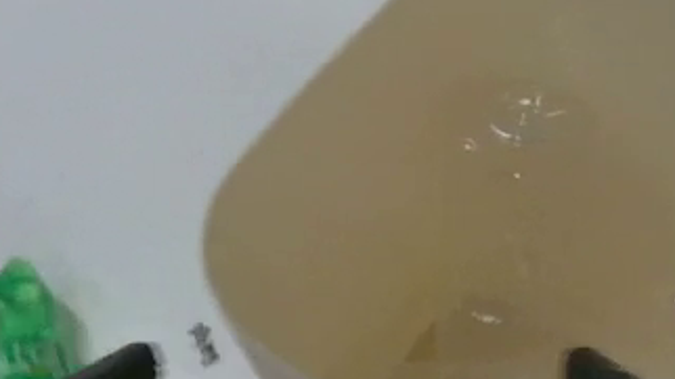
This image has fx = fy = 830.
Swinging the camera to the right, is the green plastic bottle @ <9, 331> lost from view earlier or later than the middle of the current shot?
earlier
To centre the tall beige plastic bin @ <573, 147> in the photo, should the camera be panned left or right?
right
